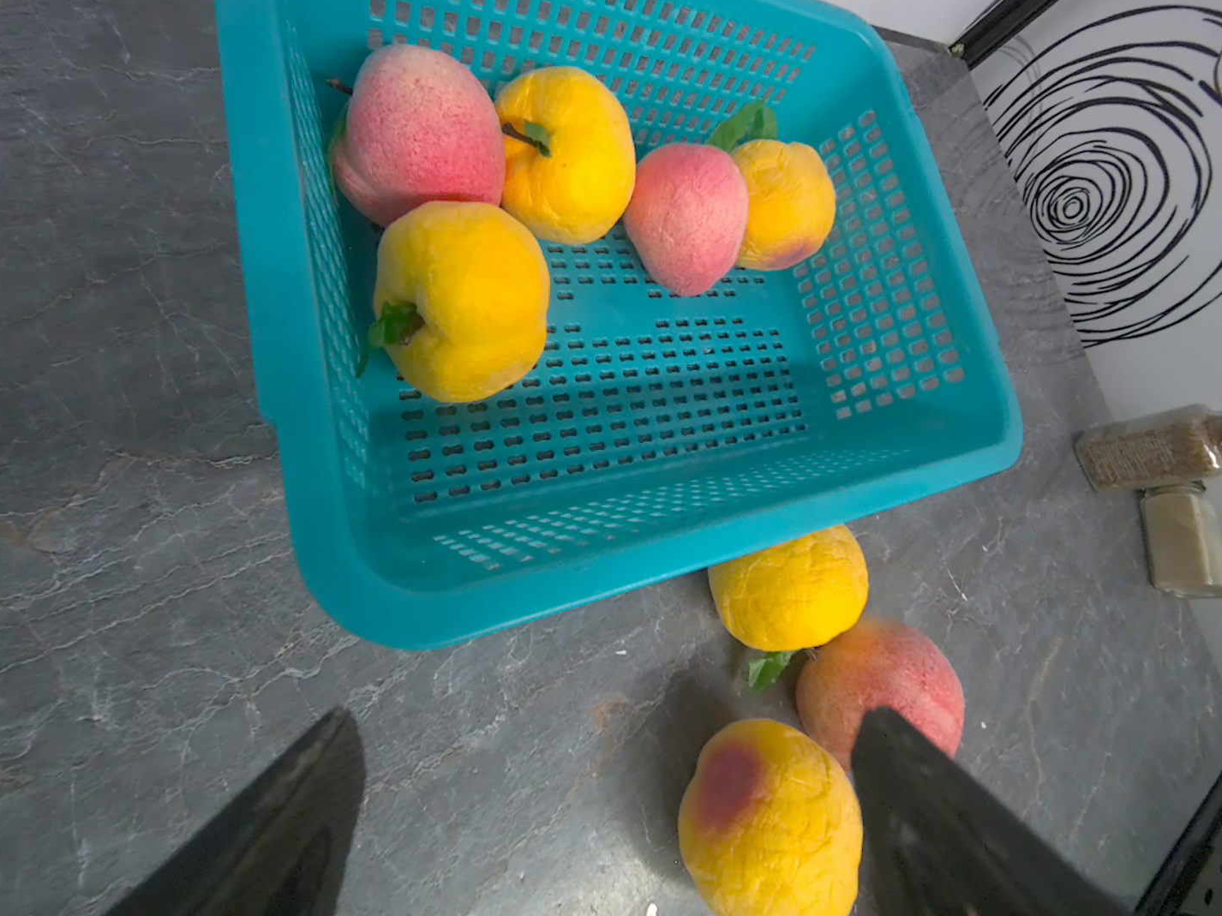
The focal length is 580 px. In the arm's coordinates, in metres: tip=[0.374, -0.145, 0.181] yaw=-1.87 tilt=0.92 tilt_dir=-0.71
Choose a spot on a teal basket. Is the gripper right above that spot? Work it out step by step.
Teal basket: pixel (711, 425)
Where the gripper would land: (414, 670)
Error right in the image: about 0.160 m
Error up in the image: about 0.124 m
Image right, in the arm's axes = (cos(yaw), sin(yaw)) = (cos(-1.87), sin(-1.87)) = (-0.295, -0.956)
Image up, in the arm's axes = (-sin(yaw), cos(yaw)) = (0.956, -0.295)
Move = error right * image right + error up * image up = 0.160 * (-0.295, -0.956) + 0.124 * (0.956, -0.295) = (0.071, -0.190) m
New position = tip + move = (0.374, -0.145) + (0.071, -0.190) = (0.445, -0.335) m
Distance to move = sqrt(0.071^2 + (-0.190)^2) = 0.203 m
Lined up (within 0.02 m)? 0.203 >= 0.02, so no
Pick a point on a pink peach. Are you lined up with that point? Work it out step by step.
Pink peach: pixel (689, 206)
Where the gripper would land: (414, 670)
Error right in the image: about 0.102 m
Error up in the image: about 0.206 m
Image right, in the arm's axes = (cos(yaw), sin(yaw)) = (cos(-1.87), sin(-1.87)) = (-0.295, -0.956)
Image up, in the arm's axes = (-sin(yaw), cos(yaw)) = (0.956, -0.295)
Move = error right * image right + error up * image up = 0.102 * (-0.295, -0.956) + 0.206 * (0.956, -0.295) = (0.167, -0.158) m
New position = tip + move = (0.374, -0.145) + (0.167, -0.158) = (0.541, -0.303) m
Distance to move = sqrt(0.167^2 + (-0.158)^2) = 0.230 m
Lined up (within 0.02 m)? 0.230 >= 0.02, so no
